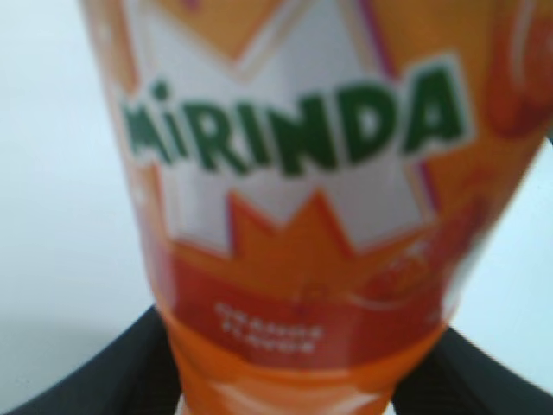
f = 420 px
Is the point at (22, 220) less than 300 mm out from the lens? yes
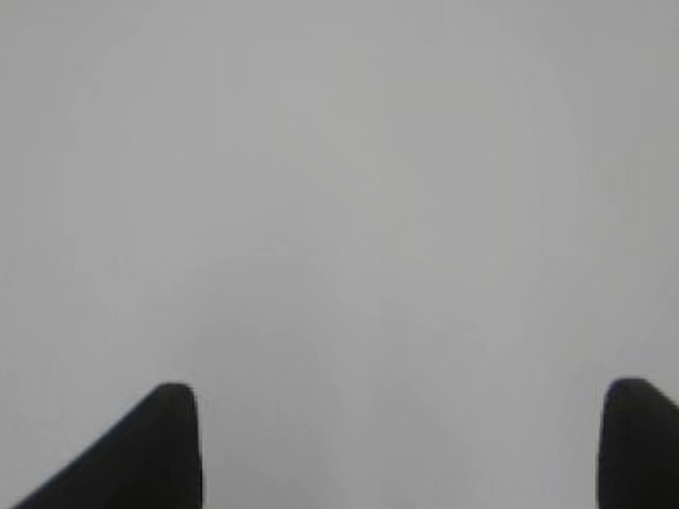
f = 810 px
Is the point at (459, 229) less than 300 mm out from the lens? no
